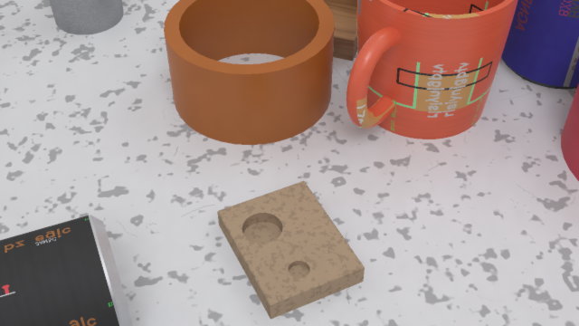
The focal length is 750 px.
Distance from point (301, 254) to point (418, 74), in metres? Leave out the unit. 0.11
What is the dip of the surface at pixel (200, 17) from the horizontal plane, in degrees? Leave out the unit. 90
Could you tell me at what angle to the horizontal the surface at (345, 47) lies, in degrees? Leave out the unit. 90
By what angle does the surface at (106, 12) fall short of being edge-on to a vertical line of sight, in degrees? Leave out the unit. 1
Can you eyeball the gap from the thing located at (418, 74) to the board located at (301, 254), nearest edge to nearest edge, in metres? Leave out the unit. 0.04
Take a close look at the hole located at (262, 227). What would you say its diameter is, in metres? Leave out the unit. 0.02
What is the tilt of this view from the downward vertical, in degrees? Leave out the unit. 46
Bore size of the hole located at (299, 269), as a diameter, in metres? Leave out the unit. 0.01
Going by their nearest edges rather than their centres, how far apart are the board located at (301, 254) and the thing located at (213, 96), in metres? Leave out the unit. 0.04
